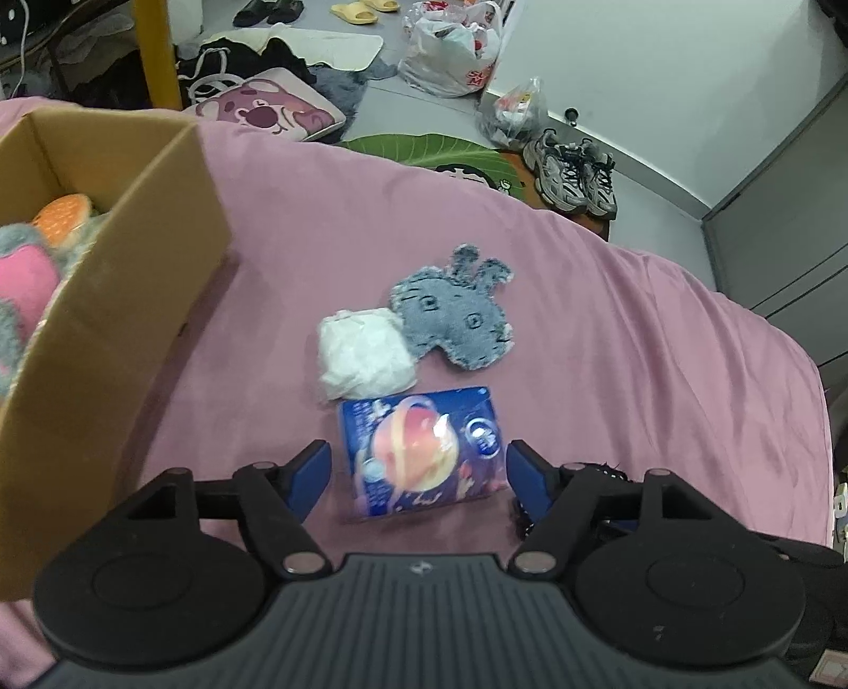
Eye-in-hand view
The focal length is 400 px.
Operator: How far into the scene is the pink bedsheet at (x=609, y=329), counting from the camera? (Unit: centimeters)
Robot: 23 cm
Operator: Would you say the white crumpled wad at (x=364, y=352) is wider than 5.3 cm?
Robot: no
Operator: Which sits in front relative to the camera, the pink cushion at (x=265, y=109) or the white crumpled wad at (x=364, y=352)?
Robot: the white crumpled wad
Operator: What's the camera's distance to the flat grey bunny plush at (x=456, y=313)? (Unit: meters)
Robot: 0.19 m
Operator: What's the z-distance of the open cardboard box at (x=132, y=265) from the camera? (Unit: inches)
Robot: 4 in
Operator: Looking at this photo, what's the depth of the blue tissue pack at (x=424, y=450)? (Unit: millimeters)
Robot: 165 mm
